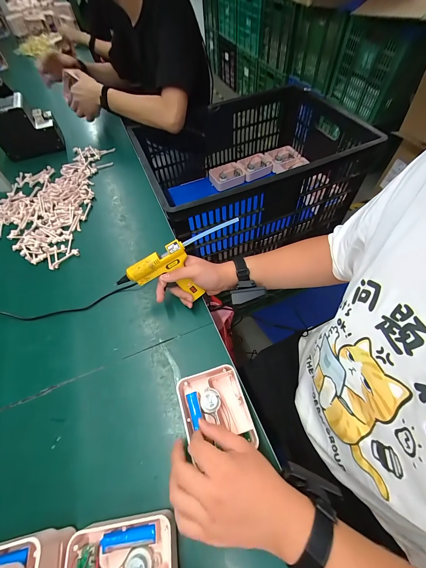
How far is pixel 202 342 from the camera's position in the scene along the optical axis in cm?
47.7

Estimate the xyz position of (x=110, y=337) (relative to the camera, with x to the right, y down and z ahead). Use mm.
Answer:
(-204, 106, 480)

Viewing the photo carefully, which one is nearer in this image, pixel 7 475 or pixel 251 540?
pixel 251 540

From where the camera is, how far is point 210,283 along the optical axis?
46.8 centimetres

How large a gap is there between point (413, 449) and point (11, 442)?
0.551m

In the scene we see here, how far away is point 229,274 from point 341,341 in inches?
8.91

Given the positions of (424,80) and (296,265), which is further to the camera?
(424,80)

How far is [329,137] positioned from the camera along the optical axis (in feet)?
2.903

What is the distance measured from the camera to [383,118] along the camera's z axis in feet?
4.936

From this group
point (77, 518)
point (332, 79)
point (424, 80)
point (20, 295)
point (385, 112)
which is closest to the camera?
point (77, 518)

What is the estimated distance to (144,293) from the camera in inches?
21.34

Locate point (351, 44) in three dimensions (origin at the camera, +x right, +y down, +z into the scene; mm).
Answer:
(813, -1403, 1413)

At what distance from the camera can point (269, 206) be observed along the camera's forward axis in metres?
0.693

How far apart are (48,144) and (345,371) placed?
1093 mm

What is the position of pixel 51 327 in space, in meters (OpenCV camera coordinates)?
(-0.326, 0.087, 0.490)

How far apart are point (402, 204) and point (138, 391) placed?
0.478 meters

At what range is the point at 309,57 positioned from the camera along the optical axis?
181.6 cm

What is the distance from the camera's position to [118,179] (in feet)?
2.565

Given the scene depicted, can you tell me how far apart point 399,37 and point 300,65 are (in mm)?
824

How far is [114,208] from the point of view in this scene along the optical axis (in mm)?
703

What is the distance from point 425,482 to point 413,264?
21.5 cm

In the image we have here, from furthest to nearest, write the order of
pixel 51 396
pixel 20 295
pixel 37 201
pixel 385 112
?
1. pixel 385 112
2. pixel 37 201
3. pixel 20 295
4. pixel 51 396

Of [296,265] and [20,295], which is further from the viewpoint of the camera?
[20,295]
